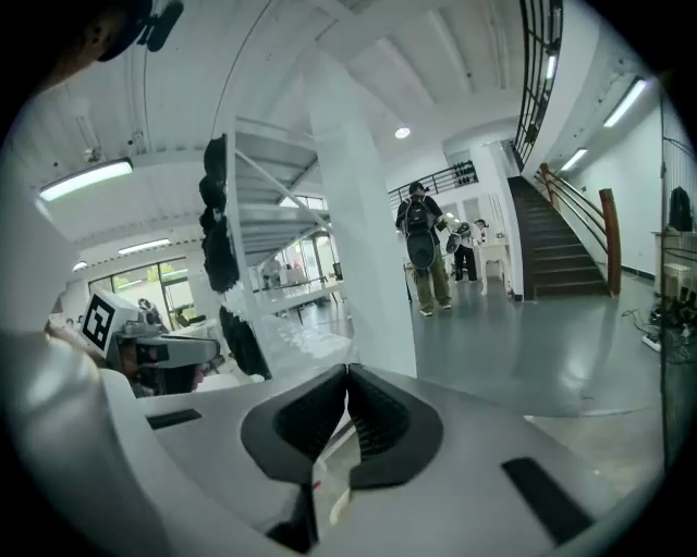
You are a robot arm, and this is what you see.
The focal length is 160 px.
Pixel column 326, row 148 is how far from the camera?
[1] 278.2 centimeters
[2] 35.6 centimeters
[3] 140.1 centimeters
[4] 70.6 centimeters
4
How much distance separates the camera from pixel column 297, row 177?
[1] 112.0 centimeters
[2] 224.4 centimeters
1
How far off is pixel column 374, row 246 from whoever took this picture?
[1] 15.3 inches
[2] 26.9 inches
2
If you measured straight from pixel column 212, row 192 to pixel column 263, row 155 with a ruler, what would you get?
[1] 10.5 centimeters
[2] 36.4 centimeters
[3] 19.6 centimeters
2
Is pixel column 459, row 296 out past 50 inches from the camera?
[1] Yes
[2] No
1
